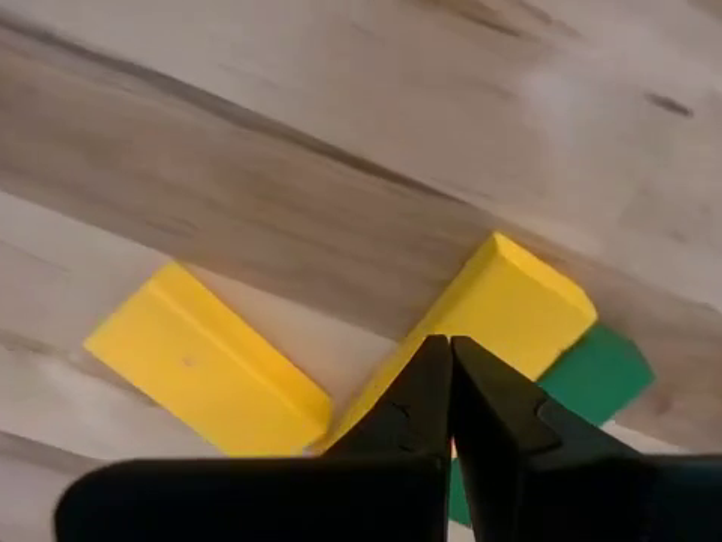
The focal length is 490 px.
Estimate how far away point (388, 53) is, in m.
0.101
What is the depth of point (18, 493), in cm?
17.3
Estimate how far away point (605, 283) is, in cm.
12.3
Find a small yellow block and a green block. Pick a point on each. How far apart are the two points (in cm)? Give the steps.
Small yellow block: pixel (176, 344), depth ≈ 12.1 cm
Green block: pixel (600, 375), depth ≈ 12.3 cm
Gap in the image plane ≈ 10.6 cm
Depth gap = 12.3 − 12.1 = 0.2 cm
Straight-line distance = √(gap in the image plane² + depth gap²) = √(10.6² + 0.2²) = 10.6 cm
